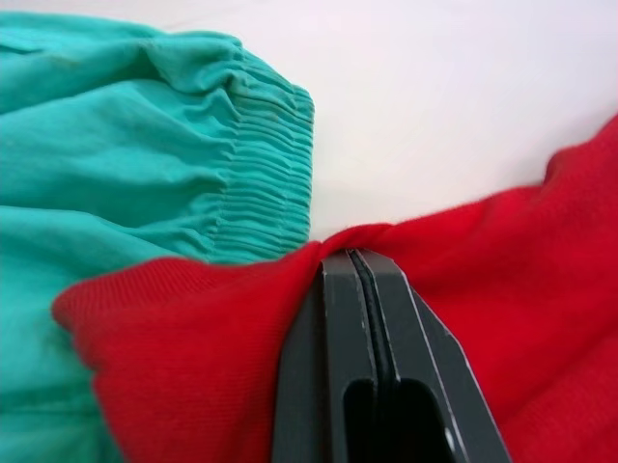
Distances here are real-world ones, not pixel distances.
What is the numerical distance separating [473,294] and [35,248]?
0.366 feet

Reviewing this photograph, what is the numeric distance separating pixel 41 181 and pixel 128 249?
3.4 centimetres

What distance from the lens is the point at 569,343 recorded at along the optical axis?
0.087m

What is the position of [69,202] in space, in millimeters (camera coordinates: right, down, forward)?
(-69, -8, 108)

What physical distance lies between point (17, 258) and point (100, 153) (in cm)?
3.7

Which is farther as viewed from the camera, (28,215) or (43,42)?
(43,42)

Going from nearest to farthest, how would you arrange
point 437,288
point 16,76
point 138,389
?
point 138,389
point 437,288
point 16,76

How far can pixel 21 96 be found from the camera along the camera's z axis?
0.125 meters

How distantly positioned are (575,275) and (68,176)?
13.8 cm

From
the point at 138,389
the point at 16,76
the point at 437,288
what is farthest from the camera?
the point at 16,76

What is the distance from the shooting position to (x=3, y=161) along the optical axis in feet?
0.344

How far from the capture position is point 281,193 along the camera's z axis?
115mm

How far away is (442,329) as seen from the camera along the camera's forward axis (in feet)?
0.211

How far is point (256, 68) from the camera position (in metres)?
0.135

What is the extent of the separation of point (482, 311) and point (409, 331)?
0.039m

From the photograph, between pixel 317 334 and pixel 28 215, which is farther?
pixel 28 215

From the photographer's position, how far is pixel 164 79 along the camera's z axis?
13.3 cm

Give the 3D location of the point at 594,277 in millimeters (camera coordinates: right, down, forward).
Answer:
(71, 12, 93)

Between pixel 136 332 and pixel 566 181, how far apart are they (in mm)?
111

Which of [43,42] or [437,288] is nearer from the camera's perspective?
[437,288]

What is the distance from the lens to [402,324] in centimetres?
6.1

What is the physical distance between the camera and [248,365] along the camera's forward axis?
61 millimetres

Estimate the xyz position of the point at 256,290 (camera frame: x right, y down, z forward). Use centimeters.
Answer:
(-1.0, 1.1, 7.2)
